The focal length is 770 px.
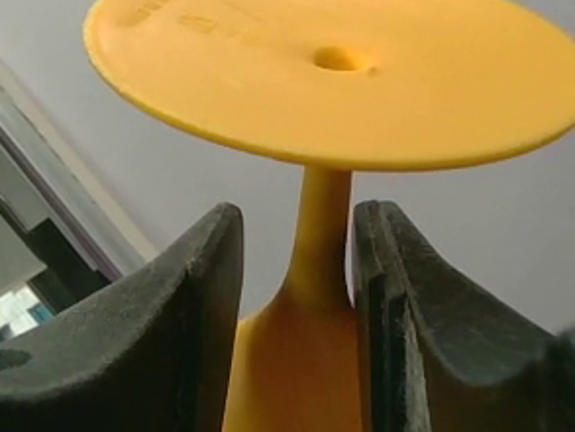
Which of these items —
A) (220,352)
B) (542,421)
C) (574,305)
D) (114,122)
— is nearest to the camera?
(542,421)

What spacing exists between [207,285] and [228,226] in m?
0.024

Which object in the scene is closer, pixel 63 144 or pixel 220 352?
pixel 220 352

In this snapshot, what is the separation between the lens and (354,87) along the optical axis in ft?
0.360

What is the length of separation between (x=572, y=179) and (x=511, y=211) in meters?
0.053

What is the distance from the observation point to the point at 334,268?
0.140 metres

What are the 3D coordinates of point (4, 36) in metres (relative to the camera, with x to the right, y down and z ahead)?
(-0.276, -0.176, 0.758)

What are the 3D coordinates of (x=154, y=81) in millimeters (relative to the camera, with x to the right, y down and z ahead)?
(-19, -19, 109)

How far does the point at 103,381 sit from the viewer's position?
0.213ft

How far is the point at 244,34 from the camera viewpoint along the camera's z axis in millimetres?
120

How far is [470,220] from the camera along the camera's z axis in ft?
1.975

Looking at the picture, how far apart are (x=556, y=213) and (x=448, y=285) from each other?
0.501 meters

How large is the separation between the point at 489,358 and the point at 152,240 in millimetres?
711

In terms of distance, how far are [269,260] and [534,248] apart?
0.240 meters

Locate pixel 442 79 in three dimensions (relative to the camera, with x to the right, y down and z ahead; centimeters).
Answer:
(2.3, -2.0, 11.0)

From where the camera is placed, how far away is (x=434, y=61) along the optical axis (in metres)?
0.114

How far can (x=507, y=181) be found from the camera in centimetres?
57.4

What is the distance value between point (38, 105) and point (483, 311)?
0.744 m

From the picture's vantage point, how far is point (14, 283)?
3.361 metres

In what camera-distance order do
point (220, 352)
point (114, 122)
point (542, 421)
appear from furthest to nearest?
point (114, 122)
point (220, 352)
point (542, 421)

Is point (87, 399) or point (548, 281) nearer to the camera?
point (87, 399)

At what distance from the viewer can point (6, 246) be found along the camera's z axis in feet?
11.193

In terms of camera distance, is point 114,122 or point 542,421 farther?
point 114,122
